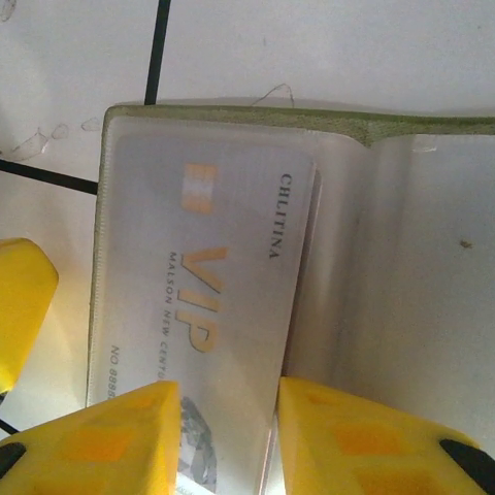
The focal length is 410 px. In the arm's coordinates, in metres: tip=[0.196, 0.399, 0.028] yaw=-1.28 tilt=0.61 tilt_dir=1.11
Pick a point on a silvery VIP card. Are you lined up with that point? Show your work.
Silvery VIP card: at (219, 289)
Going straight down, the gripper lands at: (235, 395)
Gap right in the image ≈ -0.003 m
Gap up in the image ≈ 0.025 m
Image right, in the arm's axes = (cos(yaw), sin(yaw)) = (cos(-1.28), sin(-1.28)) = (0.287, -0.958)
Image up, in the arm's axes = (-sin(yaw), cos(yaw)) = (0.958, 0.287)
Move = gap right × image right + gap up × image up = -0.003 × (0.287, -0.958) + 0.025 × (0.958, 0.287) = (0.023, 0.010) m
New position = tip + move = (0.196, 0.399) + (0.023, 0.010) = (0.219, 0.409) m
Distance to move = √(0.023² + 0.010²) = 0.025 m
Lined up (within 0.02 m)? 0.025 ≥ 0.02, so no
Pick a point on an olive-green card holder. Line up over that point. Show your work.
Olive-green card holder: at (229, 117)
Going straight down, the gripper lands at: (235, 395)
Gap right in the image ≈ 0.000 m
Gap up in the image ≈ 0.065 m
Image right, in the arm's axes = (cos(yaw), sin(yaw)) = (cos(-1.28), sin(-1.28)) = (0.287, -0.958)
Image up, in the arm's axes = (-sin(yaw), cos(yaw)) = (0.958, 0.287)
Move = gap right × image right + gap up × image up = 0.000 × (0.287, -0.958) + 0.065 × (0.958, 0.287) = (0.062, 0.019) m
New position = tip + move = (0.196, 0.399) + (0.062, 0.019) = (0.258, 0.418) m
Distance to move = √(0.062² + 0.019²) = 0.065 m
Lined up before moving (within 0.02 m)? 0.065 ≥ 0.02, so no
